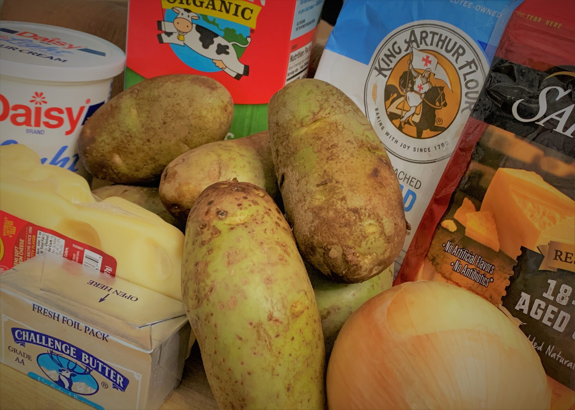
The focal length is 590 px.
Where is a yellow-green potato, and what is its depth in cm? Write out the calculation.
Pixel: (251, 303)
Edges: (220, 182), (280, 408)
Size in the image = √((280 − 220)² + (408 − 182)²) = 234 px
Physical size ≈ 11.5 cm
Depth = focal length × physical size / size in the image = 590 × 11.5 / 234 = 29.0 cm
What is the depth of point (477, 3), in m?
0.370
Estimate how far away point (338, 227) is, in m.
0.305
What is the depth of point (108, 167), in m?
0.400
